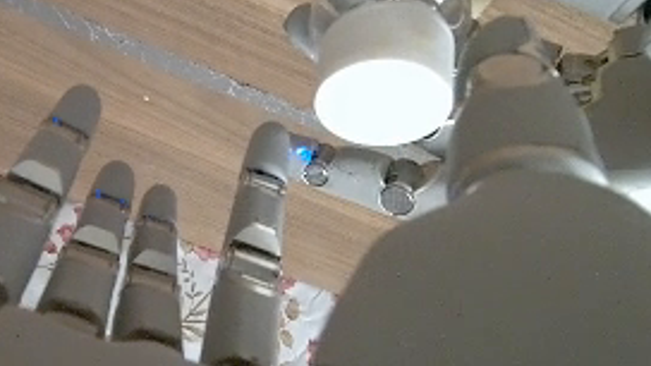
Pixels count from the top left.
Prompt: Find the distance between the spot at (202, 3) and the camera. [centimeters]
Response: ~31.9 centimetres.

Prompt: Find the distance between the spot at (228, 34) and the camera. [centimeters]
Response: ~33.9 centimetres.

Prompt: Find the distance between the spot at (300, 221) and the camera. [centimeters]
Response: ~52.7 centimetres.

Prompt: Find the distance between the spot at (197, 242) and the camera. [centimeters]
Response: ~58.9 centimetres.

